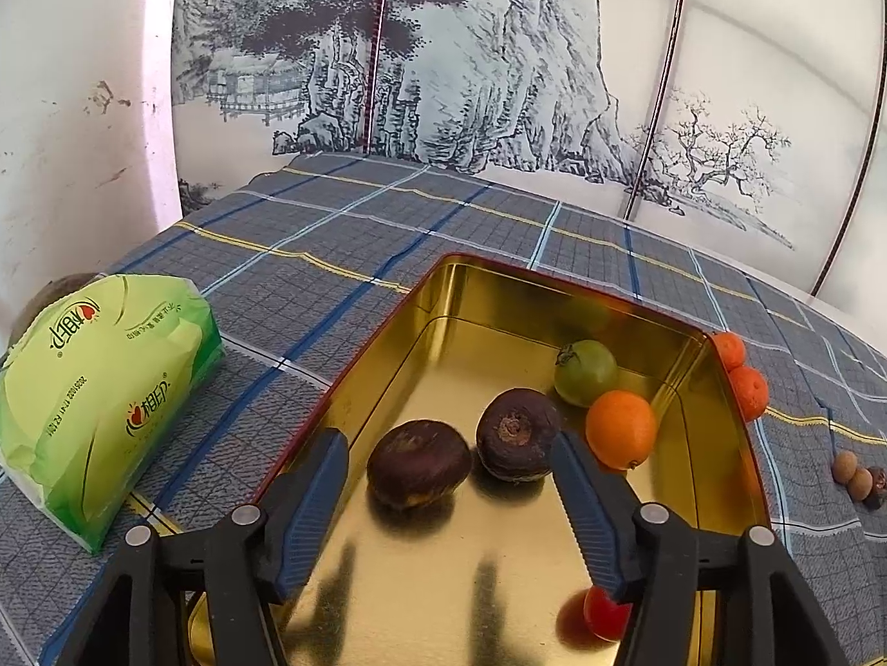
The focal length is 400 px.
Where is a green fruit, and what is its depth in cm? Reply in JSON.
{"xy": [586, 373], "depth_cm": 19.4}
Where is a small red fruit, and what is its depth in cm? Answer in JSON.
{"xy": [601, 612], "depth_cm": 10.3}
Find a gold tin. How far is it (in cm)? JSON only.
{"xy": [505, 301], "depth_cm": 24.0}
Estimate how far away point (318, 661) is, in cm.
9.5
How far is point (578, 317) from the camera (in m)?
0.232
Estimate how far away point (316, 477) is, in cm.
8.8
